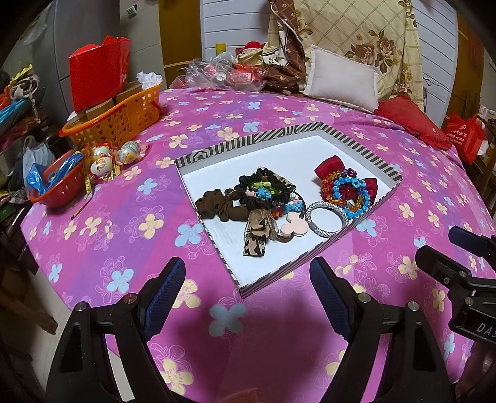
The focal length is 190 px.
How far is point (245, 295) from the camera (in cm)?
17.4
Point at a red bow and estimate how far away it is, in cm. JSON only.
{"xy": [333, 164], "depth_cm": 26.7}
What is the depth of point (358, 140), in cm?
42.0
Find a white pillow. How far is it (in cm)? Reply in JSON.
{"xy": [340, 80], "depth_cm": 73.4}
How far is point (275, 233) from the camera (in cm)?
21.5
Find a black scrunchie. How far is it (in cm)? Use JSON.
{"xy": [252, 202], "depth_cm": 22.3}
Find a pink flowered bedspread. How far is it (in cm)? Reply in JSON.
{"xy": [219, 343], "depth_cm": 14.7}
